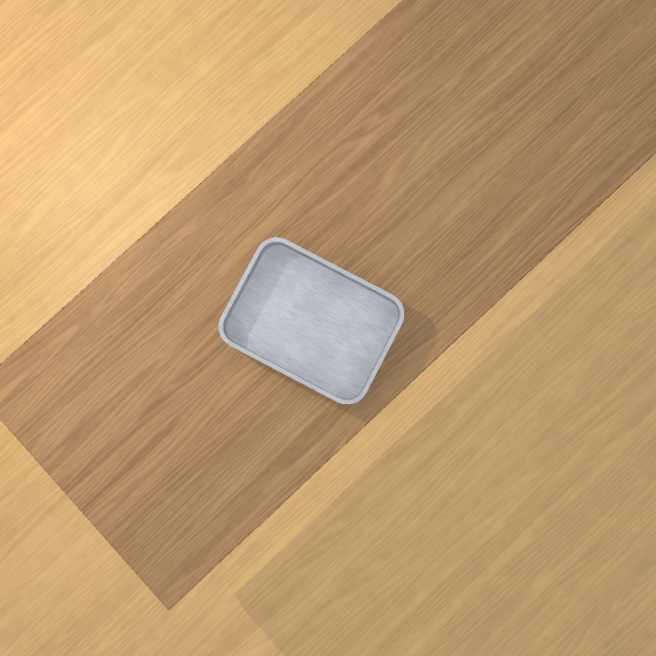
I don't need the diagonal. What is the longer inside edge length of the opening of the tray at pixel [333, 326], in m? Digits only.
0.269
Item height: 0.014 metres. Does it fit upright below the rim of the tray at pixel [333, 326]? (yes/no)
Yes.
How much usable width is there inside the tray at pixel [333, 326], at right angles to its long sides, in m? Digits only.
0.194
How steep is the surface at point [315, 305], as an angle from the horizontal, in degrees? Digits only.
0
